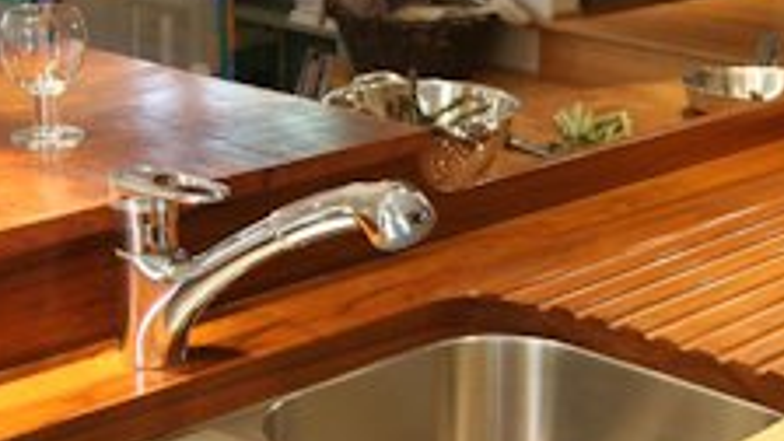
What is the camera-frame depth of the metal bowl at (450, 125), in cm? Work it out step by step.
Opposite edges: (323, 100), (517, 100)
Actual size parallel to the image plane ≈ 23.7 cm
Apparent size = 517 - 323 = 194 px
Focal length ≈ 1860 px
Depth = focal length * actual size / apparent size = 1860 * 23.7 / 194 = 227.2 cm
